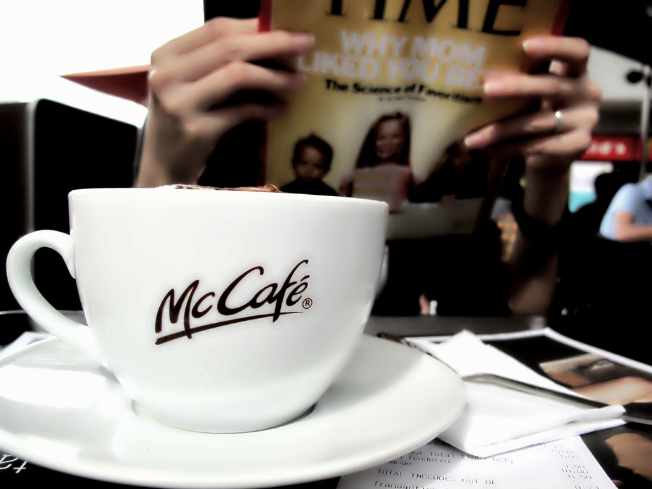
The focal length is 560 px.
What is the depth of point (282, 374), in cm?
18.7
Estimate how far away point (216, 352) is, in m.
0.18
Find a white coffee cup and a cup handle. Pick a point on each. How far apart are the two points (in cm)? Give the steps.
White coffee cup: pixel (212, 297), depth ≈ 17.4 cm
Cup handle: pixel (35, 296), depth ≈ 21.7 cm
Gap in the image plane ≈ 7.7 cm
Depth gap = 21.7 - 17.4 = 4.3 cm
Straight-line distance = √(gap in the image plane² + depth gap²) = √(7.7² + 4.3²) = 8.8 cm
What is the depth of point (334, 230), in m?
0.18
